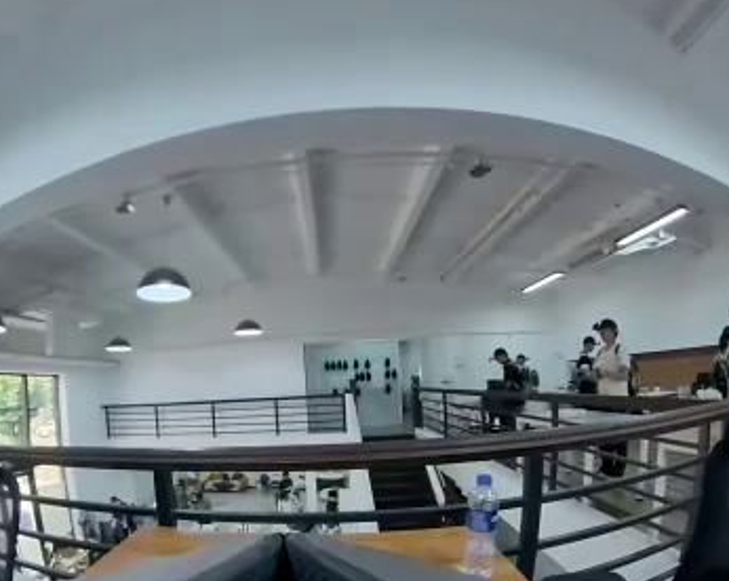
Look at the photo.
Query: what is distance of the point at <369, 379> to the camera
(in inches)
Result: Approximately 251.1 in.
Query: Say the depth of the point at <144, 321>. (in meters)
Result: Approximately 5.781 m.
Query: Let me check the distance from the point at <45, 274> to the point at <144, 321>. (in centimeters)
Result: Approximately 235.8 cm.
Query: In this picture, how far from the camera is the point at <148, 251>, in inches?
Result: Approximately 174.0 in.
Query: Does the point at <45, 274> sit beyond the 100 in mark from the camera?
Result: Yes.
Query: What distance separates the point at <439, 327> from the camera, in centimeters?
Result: Approximately 657.1 cm.
